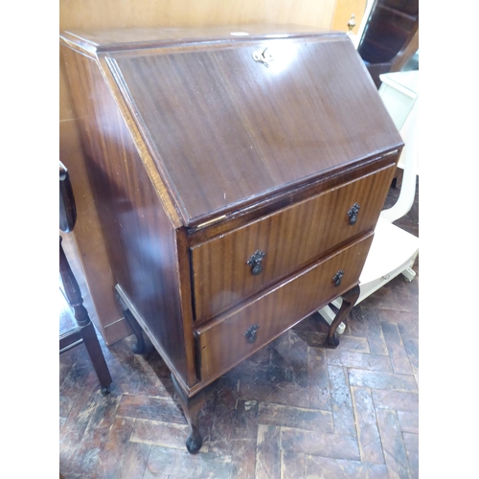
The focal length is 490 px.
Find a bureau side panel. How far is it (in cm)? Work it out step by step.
Position in the image: (130, 215)
Endpoints: (73, 51), (185, 381)
Span in the image = sqrt((185 - 73)^2 + (381 - 51)^2) = 348 px
Real span ≈ 83.0 cm
Distance from the camera = focal length * real span / span in the image = 490 * 83.0 / 348 = 116.9 cm
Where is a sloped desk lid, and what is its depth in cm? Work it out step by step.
Position in the image: (246, 109)
Endpoints: (125, 98), (393, 124)
Span in the image = sqrt((393 - 125)^2 + (124 - 98)^2) = 269 px
Real span ≈ 60.6 cm
Distance from the camera = focal length * real span / span in the image = 490 * 60.6 / 269 = 110.4 cm
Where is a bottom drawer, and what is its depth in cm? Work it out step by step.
Position in the image: (276, 309)
Endpoints: (199, 361), (372, 239)
Span in the image = sqrt((372 - 199)^2 + (361 - 239)^2) = 212 px
Real span ≈ 58.7 cm
Distance from the camera = focal length * real span / span in the image = 490 * 58.7 / 212 = 135.7 cm
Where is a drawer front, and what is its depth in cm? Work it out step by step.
Position in the image: (283, 242)
Endpoints: (194, 292), (394, 170)
Span in the image = sqrt((394 - 194)^2 + (292 - 170)^2) = 234 px
Real span ≈ 57.6 cm
Distance from the camera = focal length * real span / span in the image = 490 * 57.6 / 234 = 120.6 cm
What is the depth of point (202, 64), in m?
1.088
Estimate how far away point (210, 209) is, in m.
1.000
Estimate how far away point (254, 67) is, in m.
1.156
